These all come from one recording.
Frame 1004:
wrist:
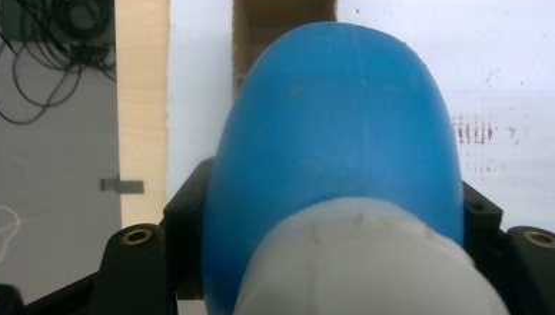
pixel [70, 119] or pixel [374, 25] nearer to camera That's pixel [374, 25].
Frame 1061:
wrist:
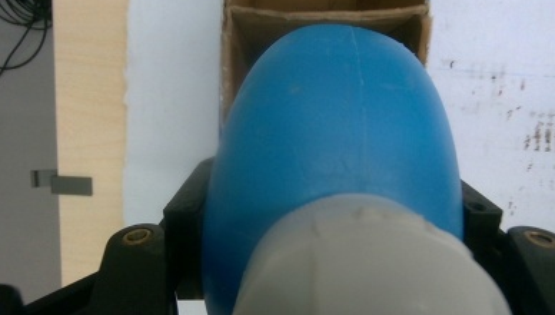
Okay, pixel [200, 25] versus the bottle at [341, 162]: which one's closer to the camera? Closer: the bottle at [341, 162]
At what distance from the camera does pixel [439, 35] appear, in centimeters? 30.0 cm or so.
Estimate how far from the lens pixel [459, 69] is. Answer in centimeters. 30.5 cm or so.
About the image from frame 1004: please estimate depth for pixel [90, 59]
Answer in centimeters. 99.0 cm or so.
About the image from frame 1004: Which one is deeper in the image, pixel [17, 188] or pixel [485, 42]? I think pixel [17, 188].
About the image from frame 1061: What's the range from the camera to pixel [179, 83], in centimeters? That's 30.5 cm.
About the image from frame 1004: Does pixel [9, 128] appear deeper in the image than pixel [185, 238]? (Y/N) Y.
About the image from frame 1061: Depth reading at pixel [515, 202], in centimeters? About 32.5 cm.
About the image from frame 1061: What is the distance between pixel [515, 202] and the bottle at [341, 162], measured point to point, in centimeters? ~35.2 cm
